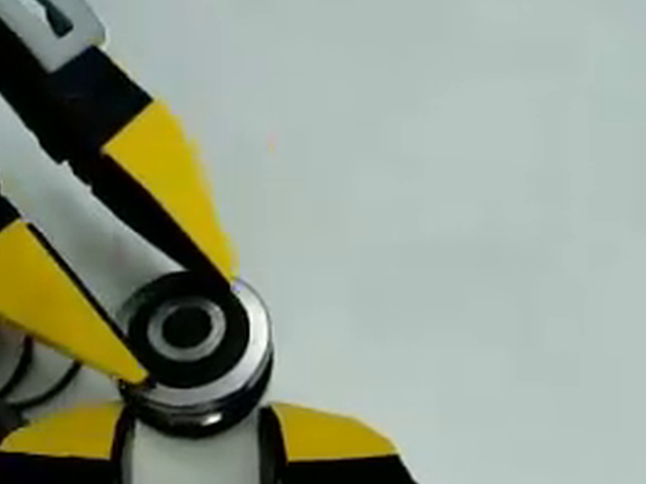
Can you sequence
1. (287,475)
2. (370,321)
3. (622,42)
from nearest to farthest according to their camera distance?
(287,475) < (370,321) < (622,42)

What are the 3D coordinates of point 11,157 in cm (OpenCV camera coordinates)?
(-13.6, -3.4, 19.7)

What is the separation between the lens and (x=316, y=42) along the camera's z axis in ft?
0.83

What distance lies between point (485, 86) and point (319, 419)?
18.0 centimetres

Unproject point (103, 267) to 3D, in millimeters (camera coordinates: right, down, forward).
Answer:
(-72, 10, 162)

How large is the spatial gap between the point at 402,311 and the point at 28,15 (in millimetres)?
134

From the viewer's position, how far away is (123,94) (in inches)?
4.62

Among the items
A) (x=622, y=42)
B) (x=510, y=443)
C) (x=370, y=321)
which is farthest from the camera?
(x=622, y=42)

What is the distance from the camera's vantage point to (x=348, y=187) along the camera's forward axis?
187mm

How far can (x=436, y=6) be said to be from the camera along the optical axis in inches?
11.18

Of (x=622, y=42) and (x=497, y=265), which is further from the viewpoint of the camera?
(x=622, y=42)

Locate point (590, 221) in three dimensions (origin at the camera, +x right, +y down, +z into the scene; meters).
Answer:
(0.101, -0.003, 0.176)

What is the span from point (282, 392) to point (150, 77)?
173mm

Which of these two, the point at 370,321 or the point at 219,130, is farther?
the point at 219,130

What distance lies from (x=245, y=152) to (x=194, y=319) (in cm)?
8.9

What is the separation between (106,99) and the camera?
0.12 m

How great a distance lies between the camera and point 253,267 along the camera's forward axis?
16.4 cm

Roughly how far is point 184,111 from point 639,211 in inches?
7.78

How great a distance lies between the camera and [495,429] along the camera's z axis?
131mm

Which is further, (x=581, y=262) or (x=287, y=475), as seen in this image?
(x=581, y=262)

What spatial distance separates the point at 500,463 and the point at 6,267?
13.1 cm

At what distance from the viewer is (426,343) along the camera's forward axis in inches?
5.83

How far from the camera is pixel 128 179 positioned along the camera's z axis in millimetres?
117
